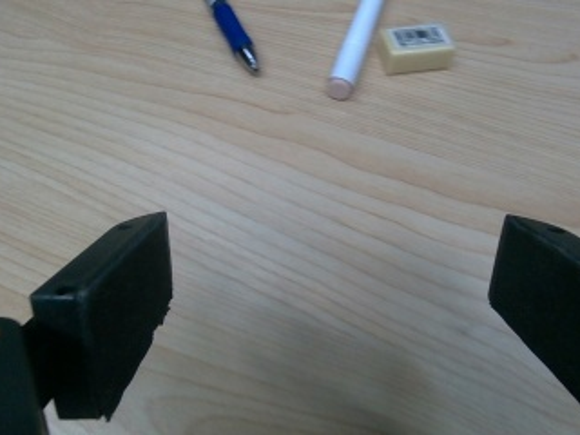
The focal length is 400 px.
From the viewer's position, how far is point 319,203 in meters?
0.16

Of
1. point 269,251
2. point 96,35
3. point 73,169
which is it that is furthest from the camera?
point 96,35

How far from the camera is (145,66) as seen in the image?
20.5 centimetres

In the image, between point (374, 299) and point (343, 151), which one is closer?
point (374, 299)

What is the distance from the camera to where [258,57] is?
0.21 meters

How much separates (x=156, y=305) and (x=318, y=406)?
0.201 ft

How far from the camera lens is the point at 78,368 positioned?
0.06 metres

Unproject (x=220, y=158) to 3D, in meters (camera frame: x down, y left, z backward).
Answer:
(-0.025, 0.030, -0.170)

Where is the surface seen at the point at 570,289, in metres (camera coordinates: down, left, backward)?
(0.013, -0.051, -0.072)

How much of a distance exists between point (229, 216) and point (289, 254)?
2.9cm

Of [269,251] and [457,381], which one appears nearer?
[457,381]

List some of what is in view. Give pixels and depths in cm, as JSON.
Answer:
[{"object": "white pen", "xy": [354, 48], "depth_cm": 19.0}, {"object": "eraser", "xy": [417, 48], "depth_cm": 18.7}, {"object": "blue pen", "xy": [232, 29], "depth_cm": 20.4}]

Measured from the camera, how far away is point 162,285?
0.291ft

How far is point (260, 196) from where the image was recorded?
0.16 metres

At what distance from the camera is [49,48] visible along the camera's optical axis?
216 millimetres

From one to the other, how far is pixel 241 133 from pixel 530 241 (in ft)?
0.42

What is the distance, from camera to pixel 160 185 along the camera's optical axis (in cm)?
16.3

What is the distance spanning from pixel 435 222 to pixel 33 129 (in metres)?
0.18
